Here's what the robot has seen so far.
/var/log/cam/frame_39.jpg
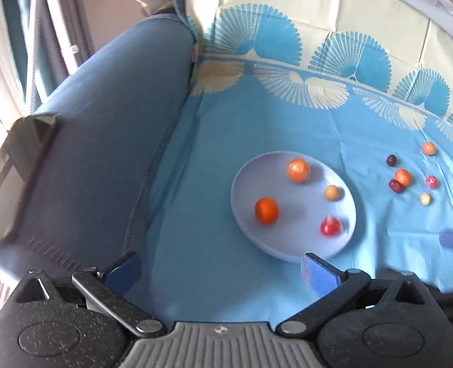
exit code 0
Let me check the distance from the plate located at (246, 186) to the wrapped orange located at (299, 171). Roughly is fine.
9 cm
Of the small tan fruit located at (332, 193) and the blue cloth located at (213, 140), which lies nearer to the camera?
The small tan fruit
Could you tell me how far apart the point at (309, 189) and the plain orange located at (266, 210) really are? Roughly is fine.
10 cm
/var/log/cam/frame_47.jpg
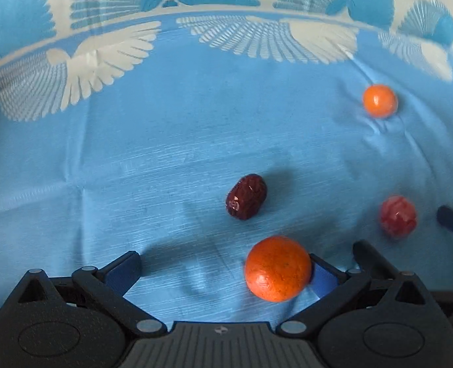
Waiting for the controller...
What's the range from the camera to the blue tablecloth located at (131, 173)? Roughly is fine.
17 cm
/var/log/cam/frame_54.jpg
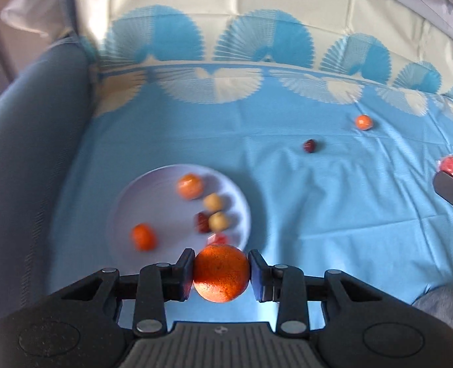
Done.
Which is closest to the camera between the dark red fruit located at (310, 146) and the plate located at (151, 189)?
The plate
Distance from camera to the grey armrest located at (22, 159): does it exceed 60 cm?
No
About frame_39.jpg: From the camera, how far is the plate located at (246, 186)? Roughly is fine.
36 cm
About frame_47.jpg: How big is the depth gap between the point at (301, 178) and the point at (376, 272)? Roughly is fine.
6 cm
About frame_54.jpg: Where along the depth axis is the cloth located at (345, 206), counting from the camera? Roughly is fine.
36 cm
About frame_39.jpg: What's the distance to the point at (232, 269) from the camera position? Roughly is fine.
29 cm
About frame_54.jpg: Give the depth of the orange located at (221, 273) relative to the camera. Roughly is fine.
12 cm
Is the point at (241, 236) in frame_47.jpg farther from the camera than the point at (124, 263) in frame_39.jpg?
Yes
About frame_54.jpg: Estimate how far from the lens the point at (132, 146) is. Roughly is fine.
42 cm
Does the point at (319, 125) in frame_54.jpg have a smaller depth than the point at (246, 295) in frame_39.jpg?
No
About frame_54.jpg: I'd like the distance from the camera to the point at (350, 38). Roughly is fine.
52 cm
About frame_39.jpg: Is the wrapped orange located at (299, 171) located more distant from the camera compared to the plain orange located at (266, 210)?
Yes
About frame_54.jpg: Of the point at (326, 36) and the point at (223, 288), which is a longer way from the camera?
The point at (326, 36)
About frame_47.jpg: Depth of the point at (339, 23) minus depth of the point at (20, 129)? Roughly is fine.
11 cm
